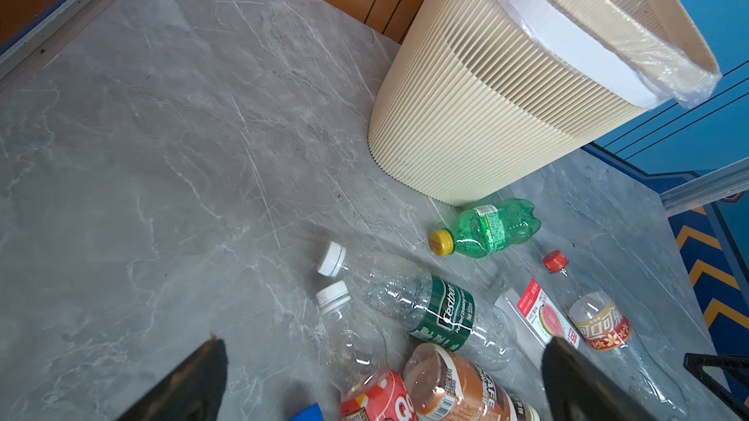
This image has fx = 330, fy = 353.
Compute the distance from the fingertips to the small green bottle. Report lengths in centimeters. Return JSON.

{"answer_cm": 36.0}

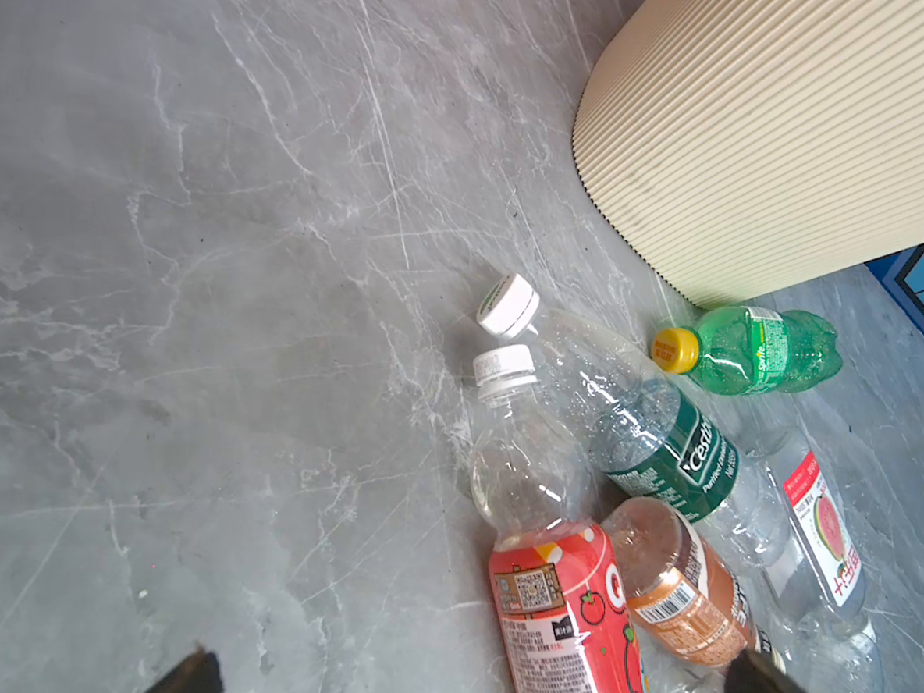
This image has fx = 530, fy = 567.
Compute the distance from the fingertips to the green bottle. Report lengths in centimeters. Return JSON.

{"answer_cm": 34.7}

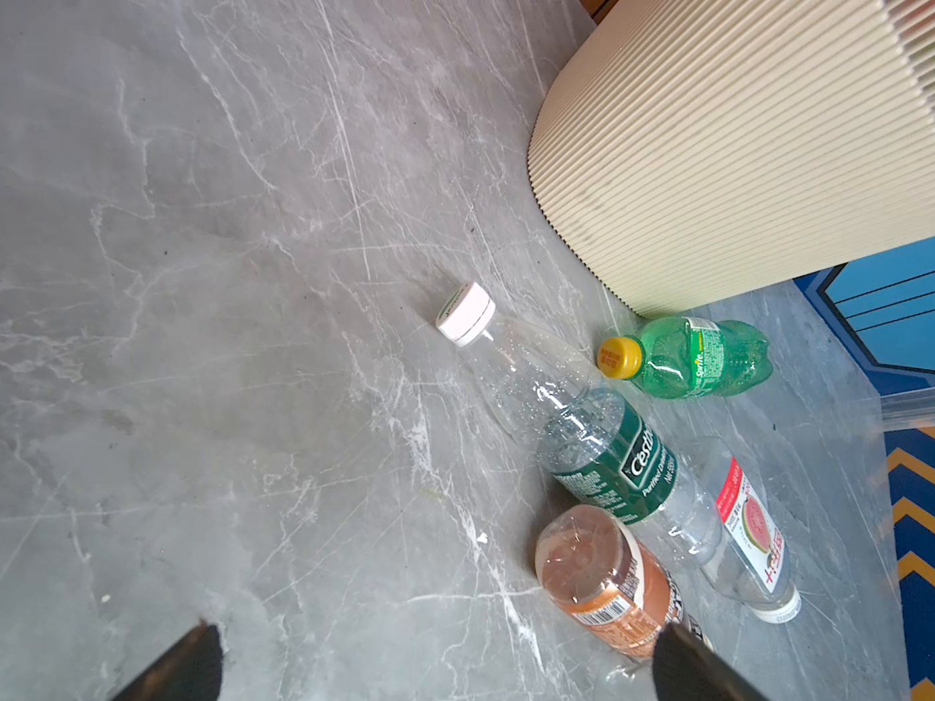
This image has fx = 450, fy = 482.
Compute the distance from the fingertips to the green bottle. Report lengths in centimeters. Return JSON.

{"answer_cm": 32.3}

